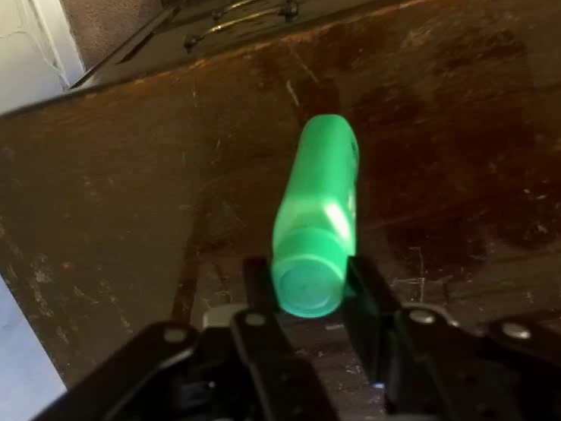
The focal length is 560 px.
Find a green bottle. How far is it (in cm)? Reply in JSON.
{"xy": [315, 216], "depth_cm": 17.6}
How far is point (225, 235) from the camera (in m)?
0.316
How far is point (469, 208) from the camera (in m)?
0.290
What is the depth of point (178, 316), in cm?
34.8
